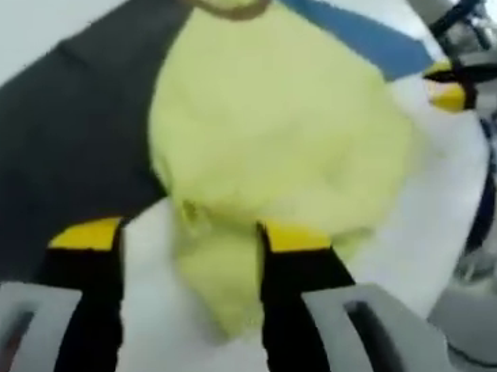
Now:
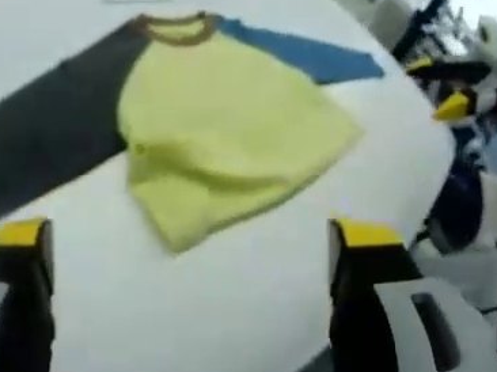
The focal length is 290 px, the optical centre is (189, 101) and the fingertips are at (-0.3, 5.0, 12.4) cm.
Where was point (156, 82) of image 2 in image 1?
[202, 72]
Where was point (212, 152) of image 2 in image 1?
[272, 182]
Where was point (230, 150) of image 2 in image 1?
[294, 177]
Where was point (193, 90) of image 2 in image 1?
[253, 90]
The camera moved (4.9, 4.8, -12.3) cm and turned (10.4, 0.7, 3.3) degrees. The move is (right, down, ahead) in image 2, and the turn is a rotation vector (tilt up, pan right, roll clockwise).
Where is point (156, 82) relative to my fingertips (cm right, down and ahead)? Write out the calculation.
Match in image 1: (202, 72)
Lens distortion: small
Corrected for the turn = (202, 72) rotated by (-10.4, -0.7, -3.3) degrees = (198, 124)
Disparity in x = 198 - 156 = 42 px
Pixels from centre = 198 - 189 = 9 px
Depth = (focal length * move right - pixels from centre * move ahead) / disparity = (290 * 4.9 - 9 * (-12.3)) / 42 = (1421 - (-110.7)) / 42 = 1531.7 / 42 = 36.5 cm
Right of the camera = (x - centre x) * depth / focal length = (156 - 189) * 36.5 / 290 = -4.2 cm
Down from the camera = (y - centre y) * depth / focal length = (82 - 101) * 36.5 / 290 = -2.4 cm
From the fingertips = (right, down, depth) - fingertips = (-4.2, -2.4, 36.5) - (-0.3, 5.0, 12.4) = (-3.9, -7.4, 24.1) cm
If I closed now, would that point be between the fingertips? no
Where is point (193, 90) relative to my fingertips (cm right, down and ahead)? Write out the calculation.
Match in image 1: (253, 90)
Lens distortion: small
Corrected for the turn = (253, 90) rotated by (-10.4, -0.7, -3.3) degrees = (251, 139)
Disparity in x = 251 - 193 = 58 px
Pixels from centre = 251 - 189 = 62 px
Depth = (focal length * move right - pixels from centre * move ahead) / disparity = (290 * 4.9 - 62 * (-12.3)) / 58 = (1421 - (-762.6)) / 58 = 2183.6 / 58 = 37.6 cm
Right of the camera = (x - centre x) * depth / focal length = (193 - 189) * 37.6 / 290 = 0.5 cm
Down from the camera = (y - centre y) * depth / focal length = (90 - 101) * 37.6 / 290 = -1.4 cm
From the fingertips = (right, down, depth) - fingertips = (0.5, -1.4, 37.6) - (-0.3, 5.0, 12.4) = (0.8, -6.4, 25.2) cm
If I closed now, would that point be between the fingertips? no
